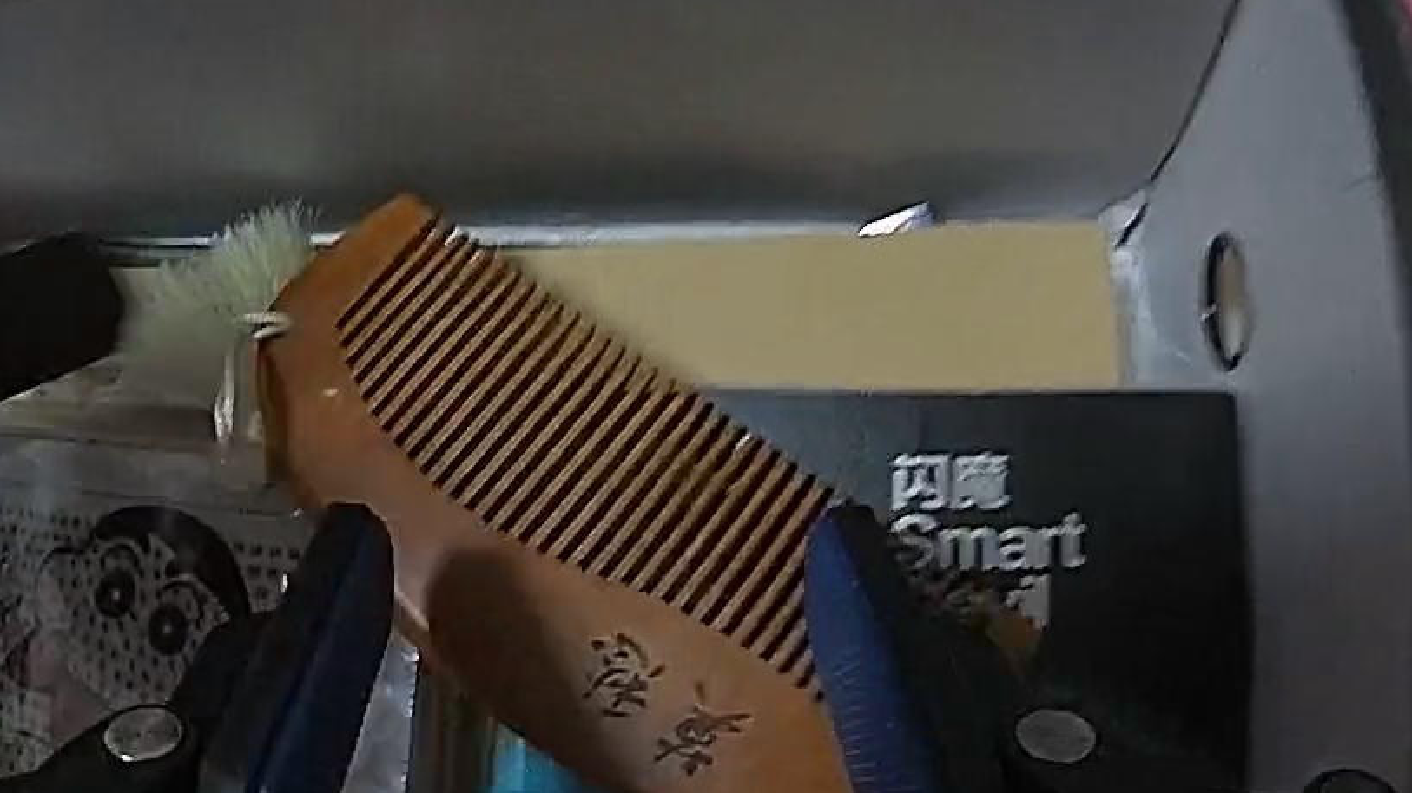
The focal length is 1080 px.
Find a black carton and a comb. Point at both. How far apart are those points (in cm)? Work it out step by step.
Black carton: pixel (1063, 559), depth: about 12.5 cm
Comb: pixel (594, 542), depth: about 13.3 cm
Offset across the image: about 6.1 cm
Depth offset = 13.3 - 12.5 = 0.8 cm
Total distance = sqrt(offset across the image^2 + depth offset^2) = sqrt(6.1^2 + 0.8^2) = 6.2 cm
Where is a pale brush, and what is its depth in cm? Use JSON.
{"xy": [221, 299], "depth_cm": 17.4}
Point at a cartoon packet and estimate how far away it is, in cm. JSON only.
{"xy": [56, 594], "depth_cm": 16.3}
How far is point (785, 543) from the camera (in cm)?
13.1
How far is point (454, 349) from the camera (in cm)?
15.3
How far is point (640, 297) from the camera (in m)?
0.17
